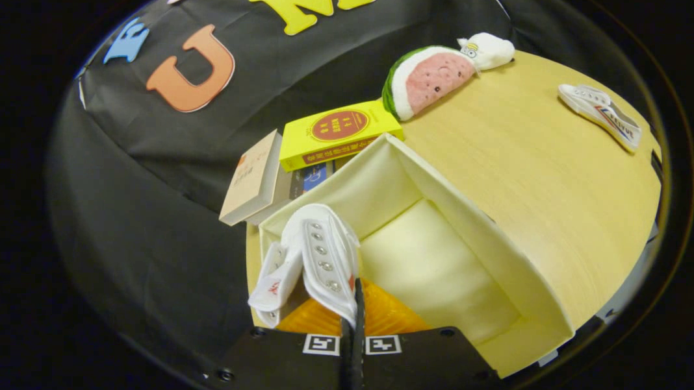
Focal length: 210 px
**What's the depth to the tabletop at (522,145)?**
About 25.4 cm from the camera.

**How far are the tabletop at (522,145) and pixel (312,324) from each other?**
Somewhere around 40.1 cm.

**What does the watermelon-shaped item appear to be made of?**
It appears to be made of soft plush fabric.

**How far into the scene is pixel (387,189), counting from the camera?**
26.2 cm from the camera.

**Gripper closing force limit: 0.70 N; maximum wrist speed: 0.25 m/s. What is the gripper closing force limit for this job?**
The gripper closing force limit is 0.70 N.

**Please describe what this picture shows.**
A gripper holds a white shoe near an open container on a wooden-looking table, with several other items nearby and a dark cloth bearing colorful letters behind them.

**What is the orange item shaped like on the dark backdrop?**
The letter U

